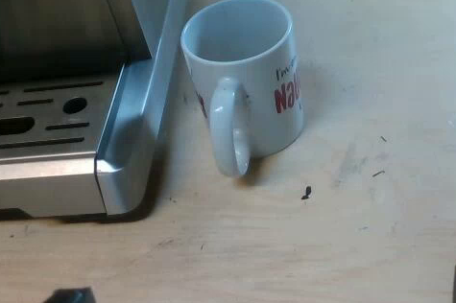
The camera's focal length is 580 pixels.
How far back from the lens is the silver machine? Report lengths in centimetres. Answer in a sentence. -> I'd estimate 41.9 centimeters.
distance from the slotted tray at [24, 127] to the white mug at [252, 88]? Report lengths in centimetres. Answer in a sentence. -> I get 17.9 centimeters.
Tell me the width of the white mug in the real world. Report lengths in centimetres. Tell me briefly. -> Approximately 7.6 centimeters.
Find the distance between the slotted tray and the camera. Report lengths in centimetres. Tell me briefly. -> Estimated at 44.8 centimeters.
